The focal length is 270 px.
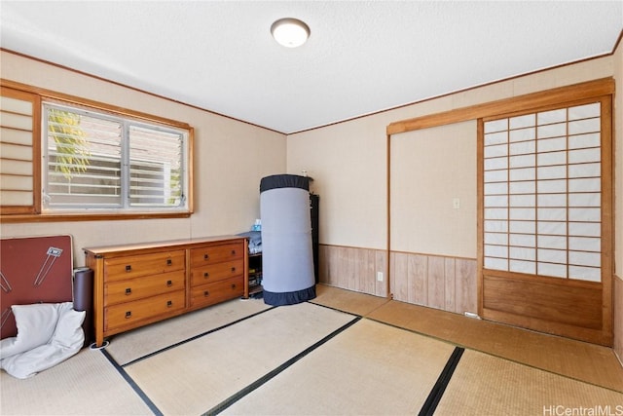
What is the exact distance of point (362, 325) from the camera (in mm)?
2736

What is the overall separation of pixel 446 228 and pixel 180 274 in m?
2.98

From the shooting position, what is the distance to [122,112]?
2.81 m

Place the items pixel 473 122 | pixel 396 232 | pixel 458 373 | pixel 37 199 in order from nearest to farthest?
pixel 458 373 < pixel 37 199 < pixel 473 122 < pixel 396 232

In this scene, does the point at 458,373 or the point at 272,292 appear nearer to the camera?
the point at 458,373

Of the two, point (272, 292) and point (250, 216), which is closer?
point (272, 292)

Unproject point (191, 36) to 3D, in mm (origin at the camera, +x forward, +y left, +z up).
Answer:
(2055, 910, 1297)

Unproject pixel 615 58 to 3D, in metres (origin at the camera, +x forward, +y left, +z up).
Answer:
(2.22, -2.49, 1.22)

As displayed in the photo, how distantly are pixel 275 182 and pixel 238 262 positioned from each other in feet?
3.66

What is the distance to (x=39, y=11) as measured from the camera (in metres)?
1.79

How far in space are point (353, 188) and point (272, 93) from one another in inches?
66.9

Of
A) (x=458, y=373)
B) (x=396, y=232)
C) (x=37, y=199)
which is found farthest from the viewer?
(x=396, y=232)

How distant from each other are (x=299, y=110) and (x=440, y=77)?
5.61 feet

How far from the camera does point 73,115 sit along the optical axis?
8.45 ft

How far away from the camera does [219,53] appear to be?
227 cm

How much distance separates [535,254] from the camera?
263cm

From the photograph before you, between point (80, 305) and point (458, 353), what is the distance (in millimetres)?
3178

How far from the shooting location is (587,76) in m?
2.39

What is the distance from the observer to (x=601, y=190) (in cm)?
233

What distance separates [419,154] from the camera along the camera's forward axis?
332cm

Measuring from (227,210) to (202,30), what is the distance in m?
2.32

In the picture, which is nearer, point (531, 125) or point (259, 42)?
point (259, 42)

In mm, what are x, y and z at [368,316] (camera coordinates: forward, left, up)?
(2982, -626, -1187)
